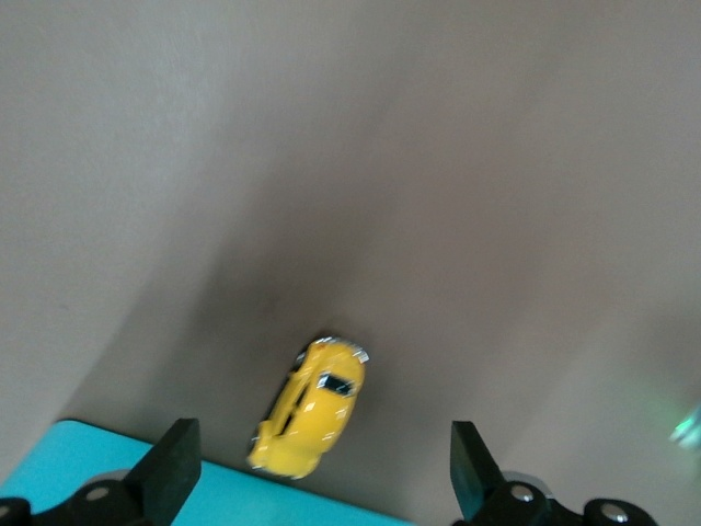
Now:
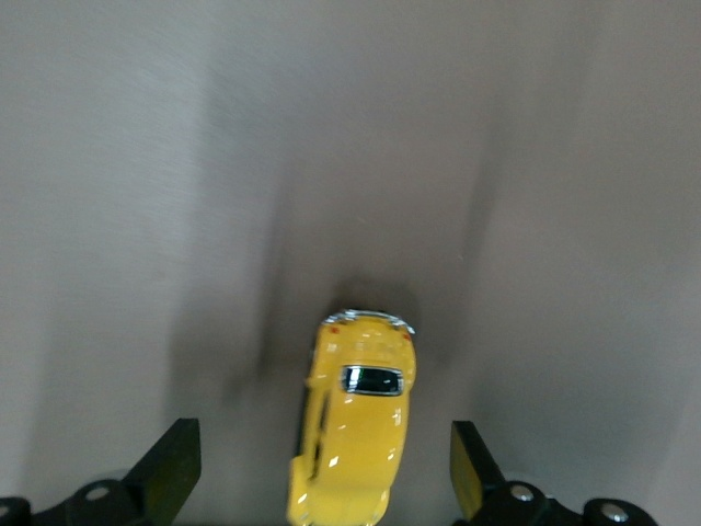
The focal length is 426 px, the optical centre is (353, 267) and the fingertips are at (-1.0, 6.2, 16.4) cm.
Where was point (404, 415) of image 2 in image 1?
[347, 410]
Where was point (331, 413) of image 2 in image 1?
[307, 397]
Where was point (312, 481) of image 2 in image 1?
[278, 437]
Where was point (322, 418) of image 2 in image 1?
[299, 398]
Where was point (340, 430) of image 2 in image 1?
[307, 410]
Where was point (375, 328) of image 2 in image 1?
[344, 352]
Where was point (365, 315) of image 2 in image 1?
[341, 342]
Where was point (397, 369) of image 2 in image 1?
[351, 381]
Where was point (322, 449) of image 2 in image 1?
[293, 419]
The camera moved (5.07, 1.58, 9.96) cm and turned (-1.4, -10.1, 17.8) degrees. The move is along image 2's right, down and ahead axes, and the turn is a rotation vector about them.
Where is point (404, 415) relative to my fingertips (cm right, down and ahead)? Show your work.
Same point in image 1: (347, 410)
Lens distortion: small
With the camera's turn undone = (347, 410) rotated by (1.4, 10.1, -17.8) degrees = (465, 385)
Shift in x = 465 − 404 = 61 px
Pixels from centre = 465 − 353 = 112 px
Depth = (focal length × move right − pixels from centre × move ahead) / shift = (426 × 5.07 − 112 × 9.96) / 61 = (2159.82 − 1115.52) / 61 = 1044.3 / 61 = 17.1 cm
Right of the camera = (x − centre x) × depth / focal length = (404 − 353) × 17.1 / 426 = 2.0 cm
Down from the camera = (y − centre y) × depth / focal length = (415 − 267) × 17.1 / 426 = 5.9 cm
Offset = (right, down, depth) − fingertips = (2.0, 5.9, 17.1) − (-1.0, 6.2, 16.4) = (3.0, -0.3, 0.7) cm
Between the fingers? maybe
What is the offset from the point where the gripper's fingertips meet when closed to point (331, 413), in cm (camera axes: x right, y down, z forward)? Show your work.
Same point in image 1: (307, 397)
Lens distortion: small
With the camera's turn undone = (307, 397) rotated by (1.4, 10.1, -17.8) degrees = (421, 383)
Shift in x = 421 − 331 = 90 px
Pixels from centre = 421 − 353 = 68 px
Depth = (focal length × move right − pixels from centre × move ahead) / shift = (426 × 5.07 − 68 × 9.96) / 90 = (2159.82 − 677.28) / 90 = 1482.54 / 90 = 16.5 cm
Right of the camera = (x − centre x) × depth / focal length = (331 − 353) × 16.5 / 426 = -0.9 cm
Down from the camera = (y − centre y) × depth / focal length = (413 − 267) × 16.5 / 426 = 5.7 cm
Offset = (right, down, depth) − fingertips = (-0.9, 5.7, 16.5) − (-1.0, 6.2, 16.4) = (0.1, -0.5, 0.1) cm
Between the fingers? yes
